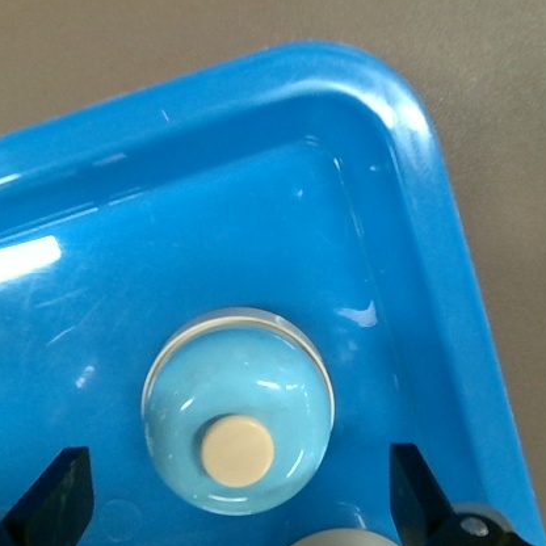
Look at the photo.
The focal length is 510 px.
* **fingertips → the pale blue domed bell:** 3.1 cm
